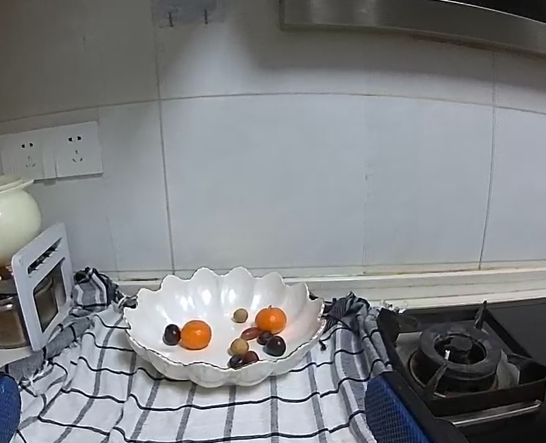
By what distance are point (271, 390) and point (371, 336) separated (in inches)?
6.15

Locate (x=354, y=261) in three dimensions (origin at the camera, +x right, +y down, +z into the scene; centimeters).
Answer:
(14.7, 6.9, 74.2)

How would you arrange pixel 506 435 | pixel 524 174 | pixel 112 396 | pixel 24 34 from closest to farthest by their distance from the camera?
pixel 506 435 < pixel 112 396 < pixel 24 34 < pixel 524 174

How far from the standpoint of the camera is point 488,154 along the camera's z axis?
0.702 m

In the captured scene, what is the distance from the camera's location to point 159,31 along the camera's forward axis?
60.6 centimetres

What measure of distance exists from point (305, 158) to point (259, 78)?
14.9 centimetres

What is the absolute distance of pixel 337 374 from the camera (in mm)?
515

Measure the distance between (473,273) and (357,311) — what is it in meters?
0.290

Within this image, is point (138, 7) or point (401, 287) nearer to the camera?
point (138, 7)

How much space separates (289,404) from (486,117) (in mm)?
590

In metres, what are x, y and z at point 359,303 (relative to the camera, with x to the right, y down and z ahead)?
(0.139, 0.126, 0.645)

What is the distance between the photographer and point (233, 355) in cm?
55.7

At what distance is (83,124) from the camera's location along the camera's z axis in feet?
2.083

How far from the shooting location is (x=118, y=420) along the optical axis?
0.429 metres

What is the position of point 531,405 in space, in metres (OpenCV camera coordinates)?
(0.346, 0.219, 0.429)

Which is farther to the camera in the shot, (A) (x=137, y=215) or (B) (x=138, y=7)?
(A) (x=137, y=215)

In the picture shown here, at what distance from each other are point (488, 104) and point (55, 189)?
31.18 inches

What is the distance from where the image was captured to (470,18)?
0.531 meters

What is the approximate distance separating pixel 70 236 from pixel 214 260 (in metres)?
0.265

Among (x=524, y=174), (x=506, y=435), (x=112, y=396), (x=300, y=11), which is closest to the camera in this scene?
(x=506, y=435)

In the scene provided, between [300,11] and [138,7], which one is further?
[138,7]

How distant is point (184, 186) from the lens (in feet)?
2.238

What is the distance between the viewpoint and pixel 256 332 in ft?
1.982
